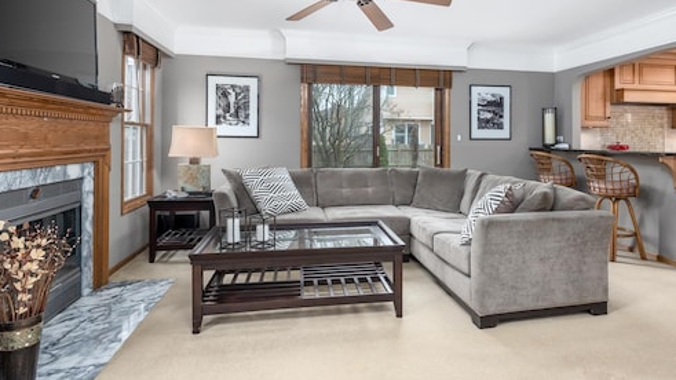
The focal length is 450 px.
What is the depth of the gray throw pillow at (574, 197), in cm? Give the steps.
Opposite edges: (554, 197), (595, 199)
Real size ~ 27.5 cm
Apparent size = sqrt((595 - 554)**2 + (199 - 197)**2) = 41 px
Depth = focal length * real size / apparent size = 450 * 27.5 / 41 = 301.8 cm
